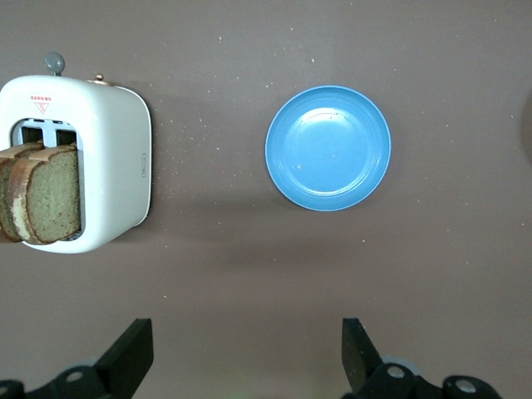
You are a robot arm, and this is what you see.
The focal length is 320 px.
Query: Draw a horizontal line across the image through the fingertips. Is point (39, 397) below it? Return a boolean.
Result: True.
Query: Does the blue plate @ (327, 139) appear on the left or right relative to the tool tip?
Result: Looks like right.
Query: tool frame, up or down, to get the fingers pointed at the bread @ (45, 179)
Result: In the gripper frame, the vertical direction toward the bread @ (45, 179) is up.
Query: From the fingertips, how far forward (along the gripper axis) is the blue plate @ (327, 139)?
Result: The blue plate @ (327, 139): 37.3 cm.
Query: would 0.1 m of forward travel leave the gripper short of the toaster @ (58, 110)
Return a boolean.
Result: True
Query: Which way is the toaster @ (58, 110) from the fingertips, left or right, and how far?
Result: I'd say 23.6 cm to the left.
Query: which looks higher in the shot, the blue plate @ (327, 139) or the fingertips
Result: The blue plate @ (327, 139) is higher in the shot.
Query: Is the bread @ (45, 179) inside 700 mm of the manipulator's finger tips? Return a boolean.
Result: True
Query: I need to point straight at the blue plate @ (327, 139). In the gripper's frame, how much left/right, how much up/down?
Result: Move 10.6 cm to the right and 13.4 cm up.
